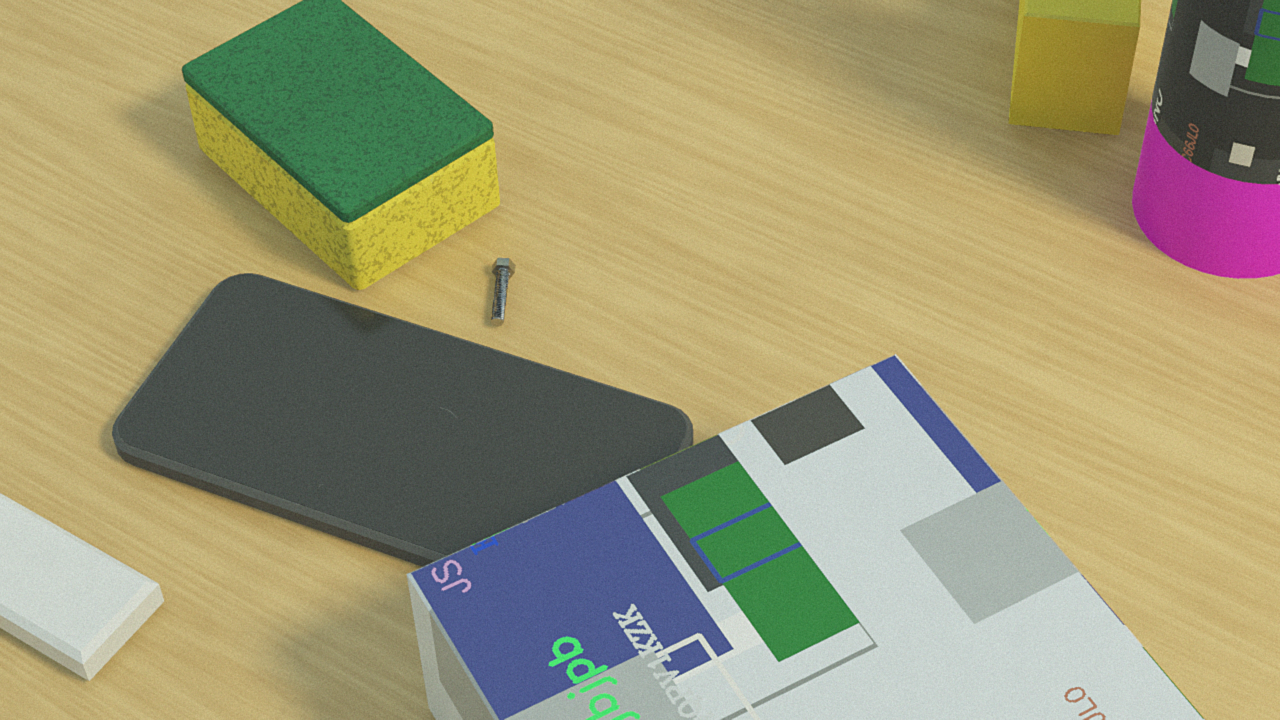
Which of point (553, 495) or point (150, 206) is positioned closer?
point (553, 495)

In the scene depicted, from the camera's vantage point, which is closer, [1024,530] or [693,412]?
[1024,530]

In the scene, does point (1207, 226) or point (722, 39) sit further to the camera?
point (722, 39)

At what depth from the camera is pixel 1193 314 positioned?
669 millimetres

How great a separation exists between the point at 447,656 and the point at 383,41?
9.54 inches

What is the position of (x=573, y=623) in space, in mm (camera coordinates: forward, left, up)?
(527, 16, -62)

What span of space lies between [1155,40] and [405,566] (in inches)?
12.50

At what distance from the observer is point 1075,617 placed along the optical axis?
1.724 ft

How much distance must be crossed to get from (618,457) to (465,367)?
0.056 meters

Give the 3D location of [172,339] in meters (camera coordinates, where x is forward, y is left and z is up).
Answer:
(0.670, 0.139, 0.006)

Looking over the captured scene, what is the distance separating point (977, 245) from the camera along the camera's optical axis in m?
0.689

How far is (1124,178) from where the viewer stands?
0.707m

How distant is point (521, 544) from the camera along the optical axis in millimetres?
542

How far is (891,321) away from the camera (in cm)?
66.9

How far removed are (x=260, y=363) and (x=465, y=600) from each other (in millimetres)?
149

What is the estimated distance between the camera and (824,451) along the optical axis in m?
0.559

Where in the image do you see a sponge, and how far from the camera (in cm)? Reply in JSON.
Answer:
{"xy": [343, 138], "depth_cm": 67.3}

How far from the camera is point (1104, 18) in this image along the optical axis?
686mm
